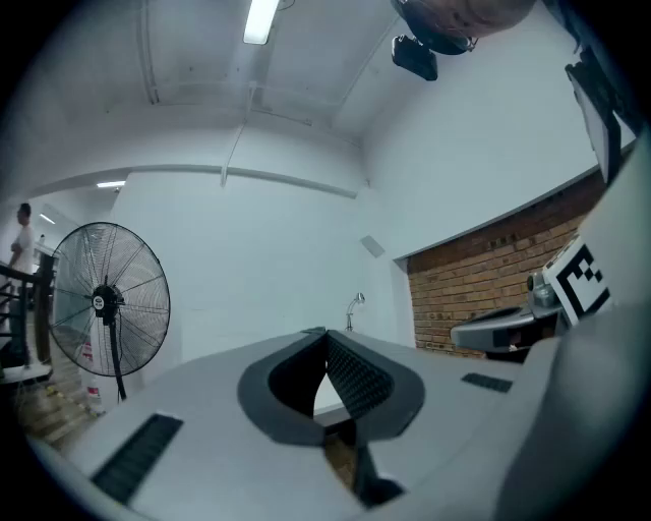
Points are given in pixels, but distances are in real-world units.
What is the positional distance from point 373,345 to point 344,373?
0.087 feet

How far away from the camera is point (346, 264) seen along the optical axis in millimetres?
1250

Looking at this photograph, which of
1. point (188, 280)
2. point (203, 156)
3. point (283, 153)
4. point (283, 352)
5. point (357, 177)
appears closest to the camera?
point (283, 352)

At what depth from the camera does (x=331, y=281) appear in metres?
1.152

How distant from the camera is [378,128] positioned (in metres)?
1.456

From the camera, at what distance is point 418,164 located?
1.036 meters

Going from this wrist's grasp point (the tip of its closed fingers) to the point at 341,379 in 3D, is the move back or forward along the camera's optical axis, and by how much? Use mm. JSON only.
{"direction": "back", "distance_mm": 25}

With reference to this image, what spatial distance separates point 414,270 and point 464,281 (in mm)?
432

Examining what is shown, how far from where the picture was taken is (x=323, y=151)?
4.813 ft

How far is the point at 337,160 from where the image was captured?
1.502 meters

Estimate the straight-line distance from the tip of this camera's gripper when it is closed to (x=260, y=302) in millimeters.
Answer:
933

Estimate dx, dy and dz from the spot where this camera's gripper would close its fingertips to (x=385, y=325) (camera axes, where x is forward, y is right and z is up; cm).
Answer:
(105.5, 48.2, -49.5)

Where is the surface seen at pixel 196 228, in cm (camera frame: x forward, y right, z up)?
(85.5, -87.3, 20.7)

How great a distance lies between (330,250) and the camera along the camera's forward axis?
4.009ft

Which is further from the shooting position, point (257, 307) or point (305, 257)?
point (305, 257)

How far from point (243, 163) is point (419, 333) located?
200.7 centimetres

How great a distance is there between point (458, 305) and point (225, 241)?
1.627 meters

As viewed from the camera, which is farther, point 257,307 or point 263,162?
point 263,162

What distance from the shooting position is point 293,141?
133.8 centimetres

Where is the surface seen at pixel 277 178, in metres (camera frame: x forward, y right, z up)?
(1.196, -0.413, 0.688)

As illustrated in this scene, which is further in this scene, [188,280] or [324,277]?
[324,277]

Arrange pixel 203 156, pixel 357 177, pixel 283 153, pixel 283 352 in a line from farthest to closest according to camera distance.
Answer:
pixel 357 177 → pixel 283 153 → pixel 203 156 → pixel 283 352

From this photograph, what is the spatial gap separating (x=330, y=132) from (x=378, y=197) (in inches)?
42.58

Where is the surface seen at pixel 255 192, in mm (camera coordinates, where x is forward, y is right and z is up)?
(1099, -550, 523)

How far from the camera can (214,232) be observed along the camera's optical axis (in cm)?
90.0

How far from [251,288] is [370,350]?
0.983m

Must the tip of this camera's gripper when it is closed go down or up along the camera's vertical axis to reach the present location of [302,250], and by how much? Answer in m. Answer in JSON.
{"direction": "up", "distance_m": 0.113}
